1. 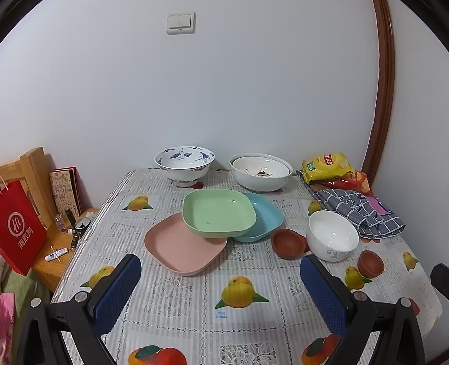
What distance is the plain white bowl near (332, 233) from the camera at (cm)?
That's 37.4 centimetres.
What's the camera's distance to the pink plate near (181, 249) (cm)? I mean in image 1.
Roughly 34.6 centimetres.
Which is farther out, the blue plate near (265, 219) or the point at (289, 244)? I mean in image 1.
The more distant is the blue plate near (265, 219).
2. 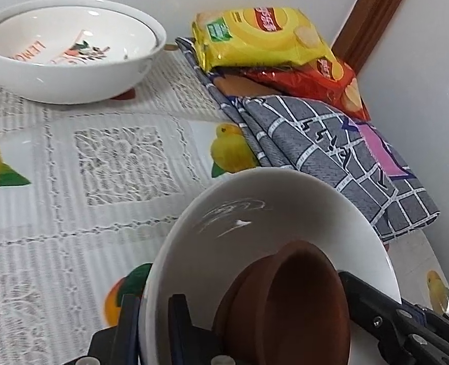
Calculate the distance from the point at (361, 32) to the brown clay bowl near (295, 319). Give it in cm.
Roughly 62.6 centimetres.
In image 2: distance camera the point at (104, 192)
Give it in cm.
Maybe 23.0 centimetres.
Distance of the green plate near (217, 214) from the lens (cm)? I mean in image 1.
It's about 39.9 centimetres away.
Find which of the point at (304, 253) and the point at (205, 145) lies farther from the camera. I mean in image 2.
The point at (205, 145) is more distant.
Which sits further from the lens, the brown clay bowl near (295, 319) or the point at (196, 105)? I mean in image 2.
The point at (196, 105), it's more distant.
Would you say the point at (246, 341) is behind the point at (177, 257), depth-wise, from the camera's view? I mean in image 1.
Nope.
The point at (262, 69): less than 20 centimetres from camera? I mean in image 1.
Nope.
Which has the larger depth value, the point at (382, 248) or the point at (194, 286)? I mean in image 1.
The point at (382, 248) is deeper.
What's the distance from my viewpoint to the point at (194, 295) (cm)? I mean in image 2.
Maybe 12.0 centimetres.
